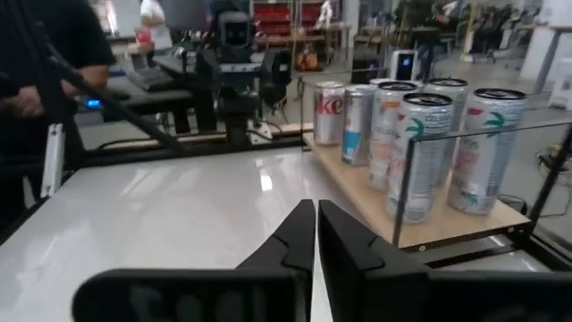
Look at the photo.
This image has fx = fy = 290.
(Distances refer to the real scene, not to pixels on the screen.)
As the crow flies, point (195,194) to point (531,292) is twenty-two inches.
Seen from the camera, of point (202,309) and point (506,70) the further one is point (506,70).
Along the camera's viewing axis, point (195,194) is twenty-one inches out.
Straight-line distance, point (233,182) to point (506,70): two hundred twenty-eight inches.
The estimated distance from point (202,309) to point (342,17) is two hundred one inches.
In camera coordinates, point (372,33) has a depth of one hundred eighty-two inches.
